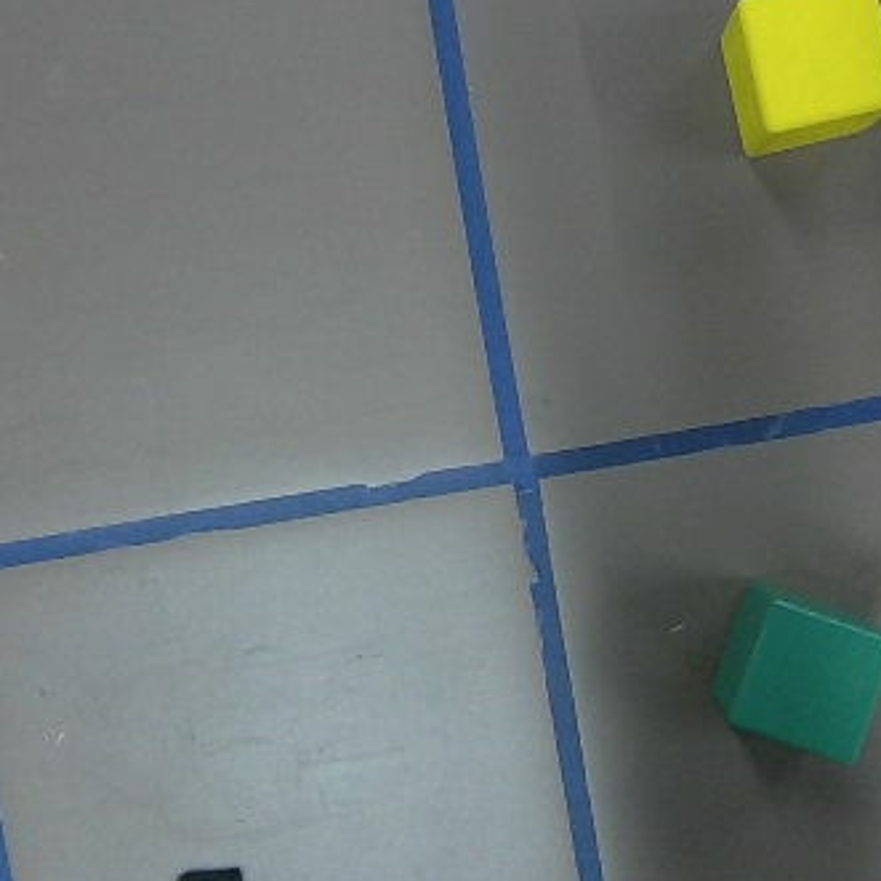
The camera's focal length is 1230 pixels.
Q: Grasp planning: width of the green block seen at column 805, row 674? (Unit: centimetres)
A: 5.8 cm
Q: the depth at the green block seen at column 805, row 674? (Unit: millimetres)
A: 447 mm
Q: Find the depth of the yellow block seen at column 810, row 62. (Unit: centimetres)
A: 43.9 cm
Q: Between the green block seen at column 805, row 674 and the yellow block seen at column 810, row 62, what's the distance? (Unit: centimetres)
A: 21.9 cm
